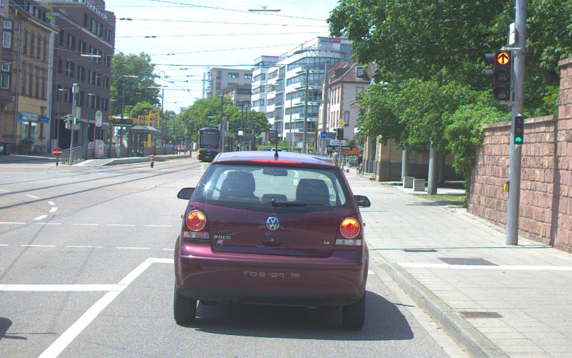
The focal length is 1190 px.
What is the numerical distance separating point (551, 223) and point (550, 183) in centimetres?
76

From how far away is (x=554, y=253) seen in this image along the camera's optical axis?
17646 millimetres

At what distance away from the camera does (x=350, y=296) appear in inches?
373

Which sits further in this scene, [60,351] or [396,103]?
[396,103]

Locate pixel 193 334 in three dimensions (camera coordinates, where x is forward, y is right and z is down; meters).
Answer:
(9.55, -0.74, 1.24)

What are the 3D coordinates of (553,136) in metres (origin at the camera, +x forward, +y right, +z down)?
(20.12, 4.55, -0.71)

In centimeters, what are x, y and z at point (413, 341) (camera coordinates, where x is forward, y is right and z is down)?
(953, 103, 130)

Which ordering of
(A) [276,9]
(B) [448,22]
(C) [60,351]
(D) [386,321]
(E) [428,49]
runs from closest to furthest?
(C) [60,351], (D) [386,321], (B) [448,22], (E) [428,49], (A) [276,9]

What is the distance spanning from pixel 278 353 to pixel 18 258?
7068mm

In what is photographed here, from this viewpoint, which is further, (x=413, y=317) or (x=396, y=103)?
(x=396, y=103)

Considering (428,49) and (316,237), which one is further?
(428,49)

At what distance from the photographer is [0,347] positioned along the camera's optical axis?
28.2 ft

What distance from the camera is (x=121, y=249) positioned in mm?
16555

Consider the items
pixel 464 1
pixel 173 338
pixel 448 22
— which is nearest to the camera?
pixel 173 338

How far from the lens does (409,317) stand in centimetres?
1101

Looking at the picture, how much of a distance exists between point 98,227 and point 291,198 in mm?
11161

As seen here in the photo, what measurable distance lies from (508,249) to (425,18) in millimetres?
12732

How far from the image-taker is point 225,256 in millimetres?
9539

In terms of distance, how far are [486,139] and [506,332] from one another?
16663 mm

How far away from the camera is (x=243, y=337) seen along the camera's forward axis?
9447mm

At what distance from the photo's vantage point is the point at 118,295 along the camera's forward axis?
37.9 feet

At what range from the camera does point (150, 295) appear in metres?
11.7

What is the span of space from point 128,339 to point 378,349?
1.94 metres
